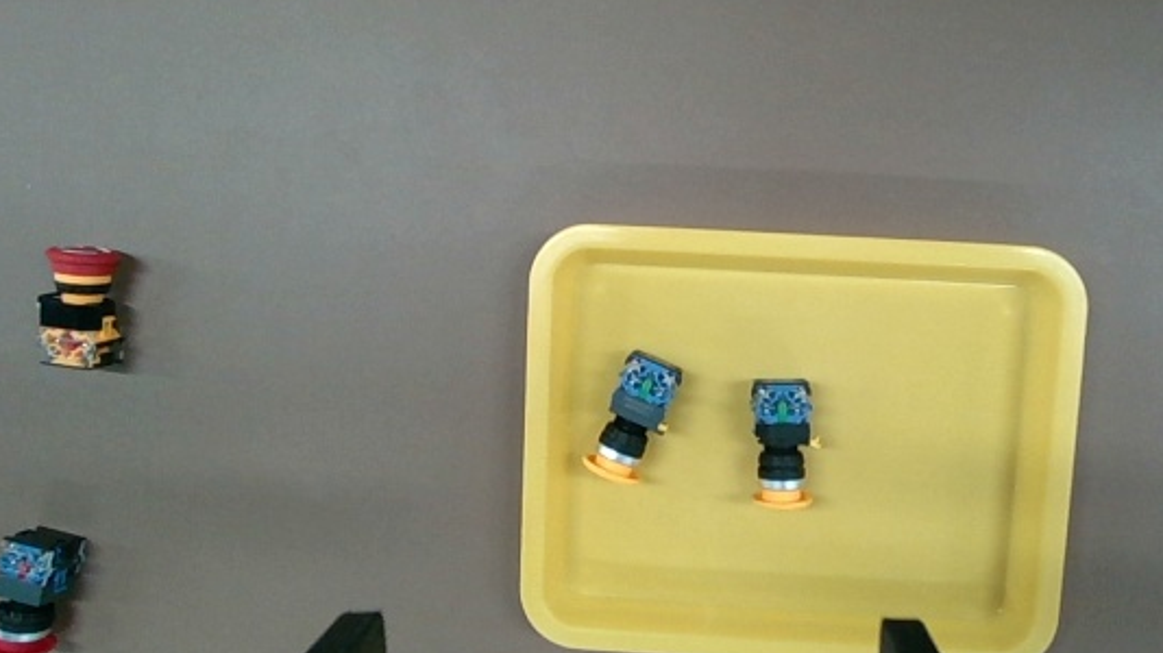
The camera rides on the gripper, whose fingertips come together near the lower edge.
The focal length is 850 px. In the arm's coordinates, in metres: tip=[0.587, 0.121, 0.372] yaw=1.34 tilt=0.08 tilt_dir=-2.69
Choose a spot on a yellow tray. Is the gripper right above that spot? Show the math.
Yellow tray: at (802, 249)
Going straight down, the gripper lands at: (706, 393)
Error right in the image ≈ 0.059 m
Error up in the image ≈ 0.089 m
Image right, in the arm's axes = (cos(yaw), sin(yaw)) = (cos(1.34), sin(1.34)) = (0.229, 0.973)
Image up, in the arm's axes = (-sin(yaw), cos(yaw)) = (-0.973, 0.229)
Move = error right · image right + error up · image up = 0.059 · (0.229, 0.973) + 0.089 · (-0.973, 0.229) = (-0.073, 0.078) m
New position = tip + move = (0.587, 0.121) + (-0.073, 0.078) = (0.514, 0.199) m
Distance to move = √((-0.073)² + 0.078²) = 0.107 m
Lined up (within 0.02 m)? 0.107 ≥ 0.02, so no
